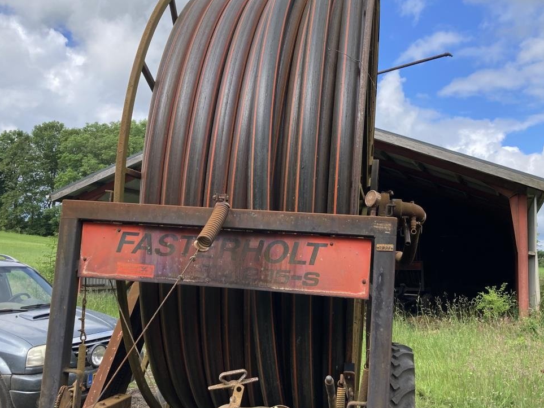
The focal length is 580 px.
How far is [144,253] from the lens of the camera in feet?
8.15

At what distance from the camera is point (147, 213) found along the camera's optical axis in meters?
2.48

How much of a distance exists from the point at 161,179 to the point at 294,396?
4.48 ft

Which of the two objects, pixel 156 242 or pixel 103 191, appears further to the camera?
pixel 103 191

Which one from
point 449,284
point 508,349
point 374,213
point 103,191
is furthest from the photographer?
point 449,284

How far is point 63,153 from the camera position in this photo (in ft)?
207

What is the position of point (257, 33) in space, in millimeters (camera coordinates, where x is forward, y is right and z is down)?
(3230, -79, -953)

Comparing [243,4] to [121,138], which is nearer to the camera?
[121,138]

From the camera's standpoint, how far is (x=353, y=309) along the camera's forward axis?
9.64 ft

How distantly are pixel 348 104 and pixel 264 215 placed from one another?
2.96 feet

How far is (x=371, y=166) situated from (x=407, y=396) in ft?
4.50

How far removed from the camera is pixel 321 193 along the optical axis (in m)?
2.85

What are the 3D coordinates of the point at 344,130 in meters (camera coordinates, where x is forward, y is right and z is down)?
(2.90, 0.36, -0.37)

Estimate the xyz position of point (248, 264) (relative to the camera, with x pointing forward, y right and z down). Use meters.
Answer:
(2.38, -0.10, 0.25)

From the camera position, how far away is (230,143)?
9.67ft

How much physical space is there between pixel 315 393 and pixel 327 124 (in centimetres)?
147

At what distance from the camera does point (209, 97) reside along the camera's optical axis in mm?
3051

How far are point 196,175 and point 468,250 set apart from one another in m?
18.5

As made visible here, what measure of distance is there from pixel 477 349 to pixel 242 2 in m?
6.70

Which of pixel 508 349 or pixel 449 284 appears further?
pixel 449 284

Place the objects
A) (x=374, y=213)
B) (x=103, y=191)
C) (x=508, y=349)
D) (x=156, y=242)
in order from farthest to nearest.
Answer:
1. (x=103, y=191)
2. (x=508, y=349)
3. (x=374, y=213)
4. (x=156, y=242)

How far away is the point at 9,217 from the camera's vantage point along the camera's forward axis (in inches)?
2448

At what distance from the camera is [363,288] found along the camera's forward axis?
229cm
